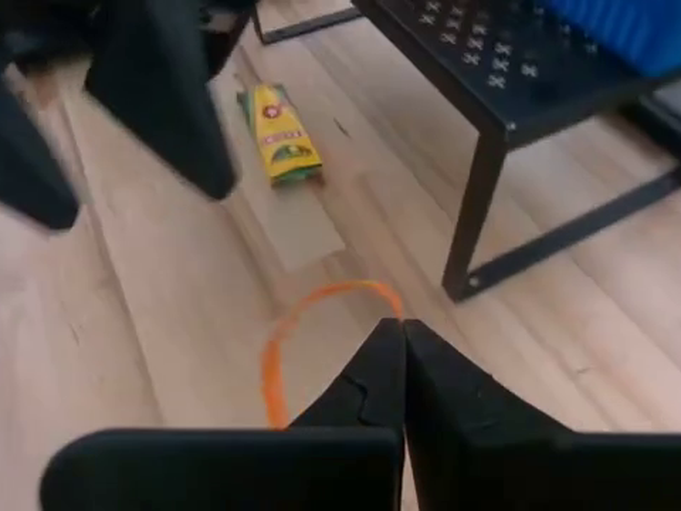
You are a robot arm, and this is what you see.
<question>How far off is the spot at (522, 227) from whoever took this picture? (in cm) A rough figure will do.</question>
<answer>The camera is separated from the spot at (522, 227) by 30 cm.</answer>
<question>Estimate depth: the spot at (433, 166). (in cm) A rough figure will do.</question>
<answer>The depth of the spot at (433, 166) is 33 cm.</answer>
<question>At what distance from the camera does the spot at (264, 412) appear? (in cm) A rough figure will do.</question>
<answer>The estimated depth of the spot at (264, 412) from the camera is 24 cm.</answer>
